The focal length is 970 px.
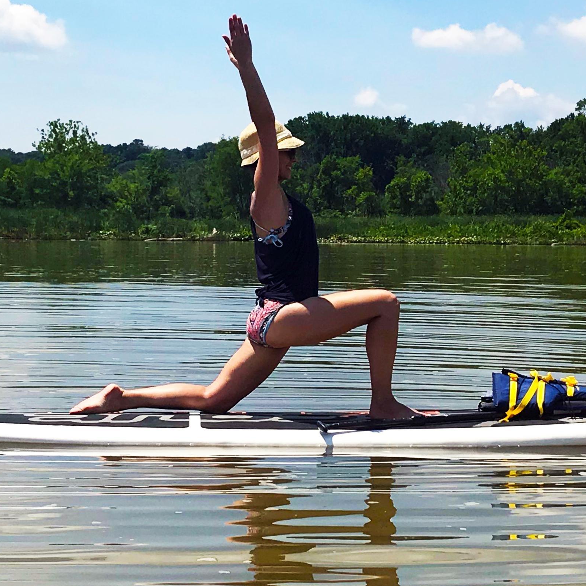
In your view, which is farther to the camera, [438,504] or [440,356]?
[440,356]

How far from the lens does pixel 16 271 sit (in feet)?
77.0

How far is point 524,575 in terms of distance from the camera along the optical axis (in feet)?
11.6

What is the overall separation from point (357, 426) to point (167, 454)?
3.56 ft

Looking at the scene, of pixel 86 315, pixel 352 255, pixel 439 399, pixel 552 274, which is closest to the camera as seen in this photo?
pixel 439 399

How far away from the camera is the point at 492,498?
4.61 meters

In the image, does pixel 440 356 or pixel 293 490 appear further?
pixel 440 356

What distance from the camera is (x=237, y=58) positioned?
15.9 ft

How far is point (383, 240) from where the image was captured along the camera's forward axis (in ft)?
200

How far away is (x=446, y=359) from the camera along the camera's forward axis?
951 cm

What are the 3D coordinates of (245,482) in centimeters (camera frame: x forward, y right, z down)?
(488, -24, 95)

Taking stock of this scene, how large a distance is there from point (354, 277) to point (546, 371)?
12950mm

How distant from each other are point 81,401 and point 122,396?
1449 mm

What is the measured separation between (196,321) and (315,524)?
892cm

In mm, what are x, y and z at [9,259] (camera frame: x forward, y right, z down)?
(29768, -8638, -1014)

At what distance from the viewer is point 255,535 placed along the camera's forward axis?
4.03m

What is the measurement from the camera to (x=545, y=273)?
964 inches

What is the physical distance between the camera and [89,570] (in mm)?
3567

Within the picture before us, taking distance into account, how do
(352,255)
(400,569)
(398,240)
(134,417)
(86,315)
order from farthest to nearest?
1. (398,240)
2. (352,255)
3. (86,315)
4. (134,417)
5. (400,569)

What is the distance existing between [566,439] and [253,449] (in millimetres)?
1813

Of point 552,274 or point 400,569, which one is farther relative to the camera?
point 552,274

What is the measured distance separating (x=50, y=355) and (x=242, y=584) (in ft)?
21.7

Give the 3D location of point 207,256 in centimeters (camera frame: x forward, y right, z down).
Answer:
(3532, -309, -131)
